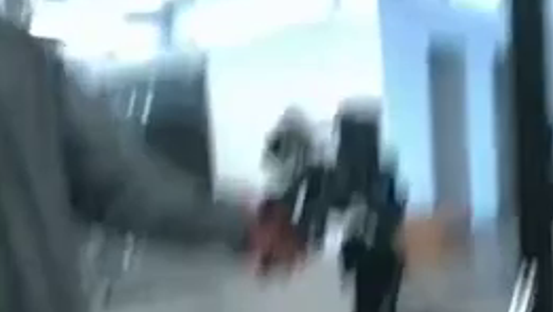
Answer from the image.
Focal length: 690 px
Along the camera's viewing axis, the spot at pixel (528,122) is 0.8 metres out.
The depth at the spot at pixel (418,56) is 4.9 metres.
Measured from the camera, the spot at pixel (526,149) is 0.8 metres away.
Looking through the camera, the spot at pixel (435,160) is about 5.0 metres away.
Measured from the camera, the spot at pixel (155,35) is 4.4 metres away.
Seen from the camera, the spot at pixel (261,94) lies at a depth of 4.6 metres.
Along the camera's viewing axis, the spot at pixel (191,41) is 4.5 metres out.
